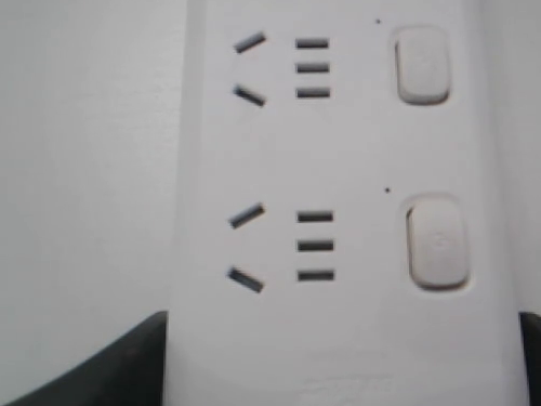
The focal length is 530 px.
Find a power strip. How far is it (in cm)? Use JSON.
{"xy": [346, 376], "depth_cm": 9.7}
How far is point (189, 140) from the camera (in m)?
0.112
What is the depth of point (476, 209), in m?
0.108
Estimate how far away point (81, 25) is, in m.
0.158
